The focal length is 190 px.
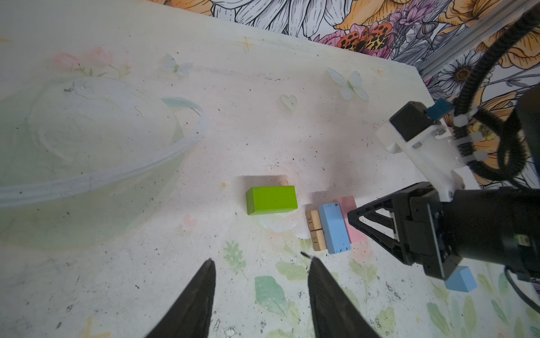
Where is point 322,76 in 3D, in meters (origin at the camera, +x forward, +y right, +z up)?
(0.415, 0.130, 0.177)

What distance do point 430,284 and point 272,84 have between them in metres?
0.422

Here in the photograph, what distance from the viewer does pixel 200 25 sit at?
0.341 metres

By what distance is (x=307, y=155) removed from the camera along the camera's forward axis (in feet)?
1.060

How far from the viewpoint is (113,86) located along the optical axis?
0.814 feet

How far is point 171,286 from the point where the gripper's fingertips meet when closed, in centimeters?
15.6

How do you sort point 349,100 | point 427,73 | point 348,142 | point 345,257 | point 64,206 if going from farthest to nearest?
1. point 427,73
2. point 349,100
3. point 348,142
4. point 345,257
5. point 64,206

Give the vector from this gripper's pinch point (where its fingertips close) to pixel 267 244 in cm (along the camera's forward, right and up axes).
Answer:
(15.3, 0.7, -4.9)

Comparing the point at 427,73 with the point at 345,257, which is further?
the point at 427,73

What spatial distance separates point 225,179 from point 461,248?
0.246 m

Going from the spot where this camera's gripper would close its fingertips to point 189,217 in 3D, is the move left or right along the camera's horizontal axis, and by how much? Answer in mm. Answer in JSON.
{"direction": "left", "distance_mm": 88}

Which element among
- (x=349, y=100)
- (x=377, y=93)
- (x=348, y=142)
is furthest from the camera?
(x=377, y=93)

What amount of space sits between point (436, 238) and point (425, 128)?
0.299 feet

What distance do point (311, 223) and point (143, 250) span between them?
20.7 cm

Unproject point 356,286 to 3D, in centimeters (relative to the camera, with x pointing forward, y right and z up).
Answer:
(27.0, 13.2, -16.5)

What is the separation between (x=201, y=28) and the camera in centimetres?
34.0

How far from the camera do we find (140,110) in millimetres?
250

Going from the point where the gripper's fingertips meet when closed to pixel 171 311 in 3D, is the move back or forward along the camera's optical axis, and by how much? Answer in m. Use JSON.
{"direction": "back", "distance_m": 0.030}

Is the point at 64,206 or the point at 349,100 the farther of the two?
the point at 349,100

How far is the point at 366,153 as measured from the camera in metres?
0.378

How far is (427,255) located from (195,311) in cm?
19.3

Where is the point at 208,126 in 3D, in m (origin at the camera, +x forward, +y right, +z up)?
(0.276, -0.080, 0.049)

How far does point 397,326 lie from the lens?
0.271 meters

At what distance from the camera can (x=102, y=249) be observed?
0.617ft

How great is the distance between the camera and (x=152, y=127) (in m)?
0.248

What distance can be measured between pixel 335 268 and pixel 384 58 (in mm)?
602

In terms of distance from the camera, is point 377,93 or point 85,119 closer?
point 85,119
